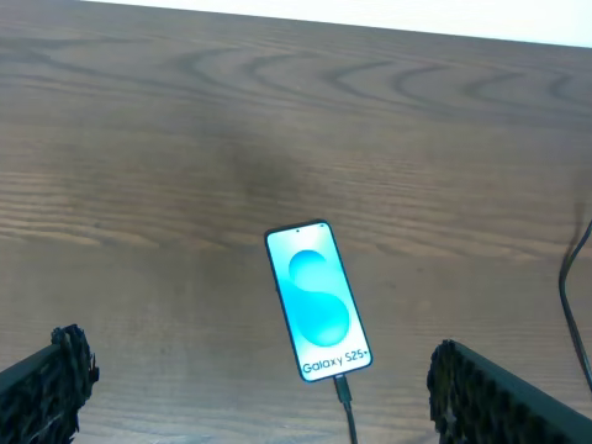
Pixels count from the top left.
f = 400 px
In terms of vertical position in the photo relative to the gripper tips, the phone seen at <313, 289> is further up.
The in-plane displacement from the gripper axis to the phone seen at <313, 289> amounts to 0.06 m to the right and 0.18 m down.
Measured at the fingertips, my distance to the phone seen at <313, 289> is 0.33 m.
